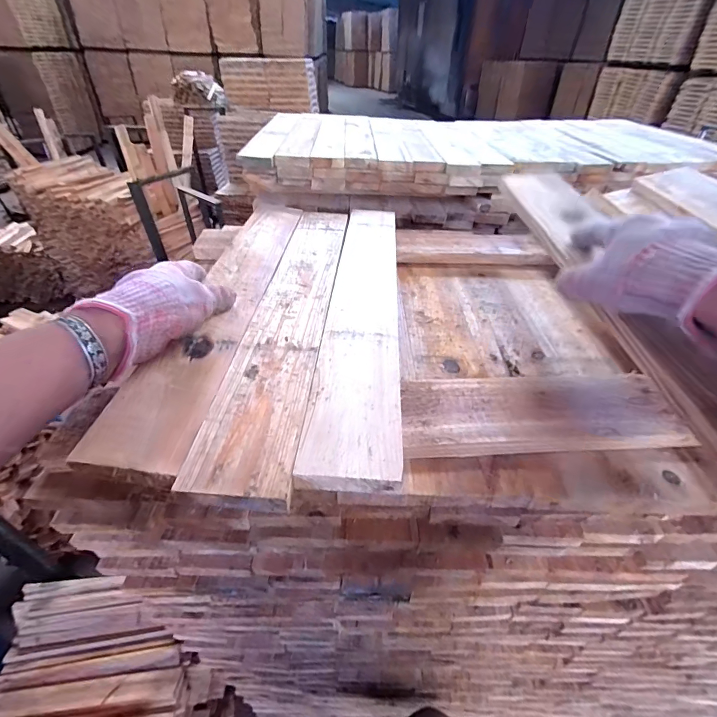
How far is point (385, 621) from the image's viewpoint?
0.463 meters

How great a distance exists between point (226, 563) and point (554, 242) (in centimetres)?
46.5

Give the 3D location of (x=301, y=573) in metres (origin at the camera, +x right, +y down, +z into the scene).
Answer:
(-0.055, 0.207, 0.361)

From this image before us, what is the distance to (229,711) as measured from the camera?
1.402m

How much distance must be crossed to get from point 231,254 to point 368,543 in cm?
37.0

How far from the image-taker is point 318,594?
40.4 cm

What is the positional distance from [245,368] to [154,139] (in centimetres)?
257.5

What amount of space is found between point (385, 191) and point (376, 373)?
0.513 meters

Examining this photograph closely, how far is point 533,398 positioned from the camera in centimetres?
32.6

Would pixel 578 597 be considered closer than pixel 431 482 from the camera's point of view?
No

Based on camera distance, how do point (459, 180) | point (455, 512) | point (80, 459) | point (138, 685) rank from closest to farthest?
1. point (80, 459)
2. point (455, 512)
3. point (459, 180)
4. point (138, 685)

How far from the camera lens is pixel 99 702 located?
980 mm

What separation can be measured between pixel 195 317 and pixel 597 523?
382 mm

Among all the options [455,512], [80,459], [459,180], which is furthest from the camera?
[459,180]

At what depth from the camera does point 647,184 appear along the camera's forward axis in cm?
55.1

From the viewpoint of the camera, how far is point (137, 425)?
0.261 m

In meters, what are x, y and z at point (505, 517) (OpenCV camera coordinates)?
(0.118, 0.127, 0.301)

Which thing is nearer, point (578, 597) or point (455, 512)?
point (455, 512)

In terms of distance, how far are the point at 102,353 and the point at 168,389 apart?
2.01 inches

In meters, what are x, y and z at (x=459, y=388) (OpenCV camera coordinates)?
(0.089, 0.027, 0.331)

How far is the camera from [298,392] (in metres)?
0.296

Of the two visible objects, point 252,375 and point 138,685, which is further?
point 138,685

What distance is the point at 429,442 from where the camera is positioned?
0.285m
